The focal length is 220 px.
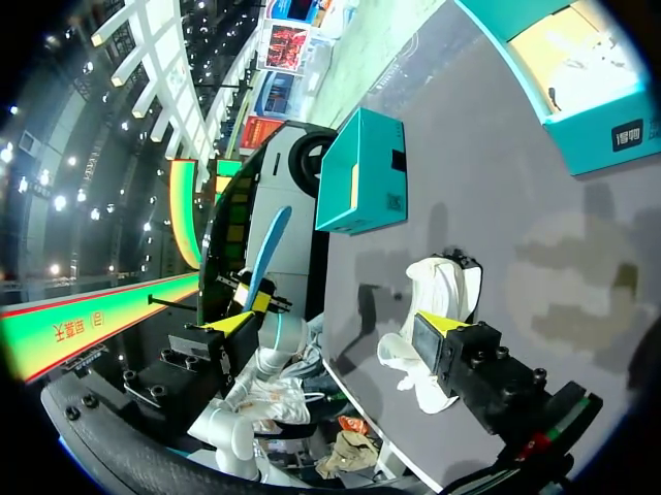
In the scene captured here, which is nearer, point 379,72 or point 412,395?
point 412,395

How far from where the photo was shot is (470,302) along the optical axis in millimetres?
293

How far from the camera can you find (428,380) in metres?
0.261

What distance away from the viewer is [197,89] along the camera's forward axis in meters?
5.256

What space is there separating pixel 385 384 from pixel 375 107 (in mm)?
2783

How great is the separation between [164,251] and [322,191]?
6733 millimetres

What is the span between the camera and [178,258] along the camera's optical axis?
17.640 ft

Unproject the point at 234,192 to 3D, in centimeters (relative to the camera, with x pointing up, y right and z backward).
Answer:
(58.5, -129.7, -258.4)

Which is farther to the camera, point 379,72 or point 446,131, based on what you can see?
point 379,72

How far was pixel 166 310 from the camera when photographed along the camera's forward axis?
4920mm

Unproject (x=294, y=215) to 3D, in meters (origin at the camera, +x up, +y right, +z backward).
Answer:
(0.288, -0.517, -2.757)

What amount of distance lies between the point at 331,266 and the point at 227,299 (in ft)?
6.905

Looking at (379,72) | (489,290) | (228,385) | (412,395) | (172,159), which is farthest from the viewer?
(172,159)

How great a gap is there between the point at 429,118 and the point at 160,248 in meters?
7.259

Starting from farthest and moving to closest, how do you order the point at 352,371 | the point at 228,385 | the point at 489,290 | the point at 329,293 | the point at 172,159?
1. the point at 172,159
2. the point at 329,293
3. the point at 352,371
4. the point at 489,290
5. the point at 228,385

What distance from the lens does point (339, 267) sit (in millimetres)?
931

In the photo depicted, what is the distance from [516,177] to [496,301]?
0.193m

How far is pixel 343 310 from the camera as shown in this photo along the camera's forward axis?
84.3cm

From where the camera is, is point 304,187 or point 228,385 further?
point 304,187

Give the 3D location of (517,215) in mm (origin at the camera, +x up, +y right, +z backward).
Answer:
(33, 270, -240)

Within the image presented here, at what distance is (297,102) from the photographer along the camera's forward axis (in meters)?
5.553

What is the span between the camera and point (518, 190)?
23.7 centimetres

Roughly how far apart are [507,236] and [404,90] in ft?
7.288
